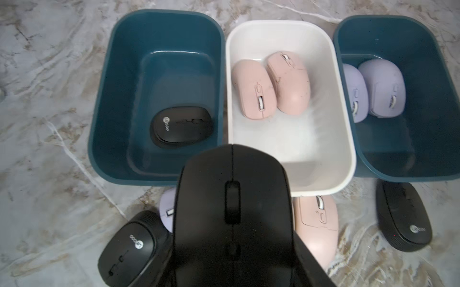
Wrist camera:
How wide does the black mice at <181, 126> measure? Approximately 5.6 cm.
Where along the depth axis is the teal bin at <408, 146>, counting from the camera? Roughly 27.4 cm.
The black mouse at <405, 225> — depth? 22.5 cm, roughly.
